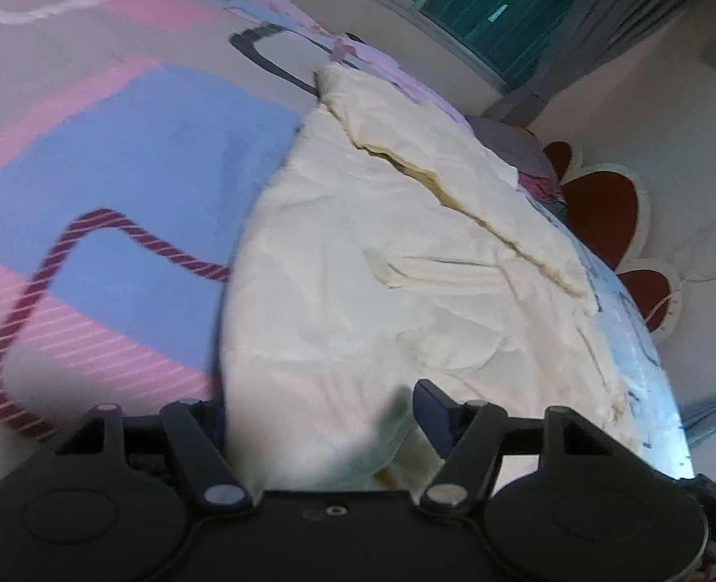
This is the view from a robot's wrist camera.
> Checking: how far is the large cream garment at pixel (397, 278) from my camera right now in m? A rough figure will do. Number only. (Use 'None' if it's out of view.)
0.22
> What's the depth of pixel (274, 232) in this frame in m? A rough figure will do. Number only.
0.17
